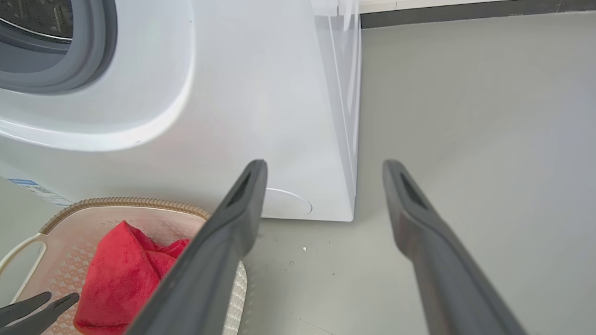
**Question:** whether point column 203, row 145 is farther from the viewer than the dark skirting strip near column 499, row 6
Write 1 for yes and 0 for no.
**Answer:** 0

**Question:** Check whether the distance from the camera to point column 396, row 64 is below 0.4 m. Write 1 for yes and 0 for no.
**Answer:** 0

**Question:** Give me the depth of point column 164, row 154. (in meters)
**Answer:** Approximately 0.361 m.

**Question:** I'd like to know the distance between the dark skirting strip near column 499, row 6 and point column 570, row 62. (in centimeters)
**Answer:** They're about 22.6 cm apart.

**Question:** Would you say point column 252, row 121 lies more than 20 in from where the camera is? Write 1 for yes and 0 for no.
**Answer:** 0

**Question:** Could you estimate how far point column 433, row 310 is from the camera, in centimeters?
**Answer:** Around 6.7 cm.

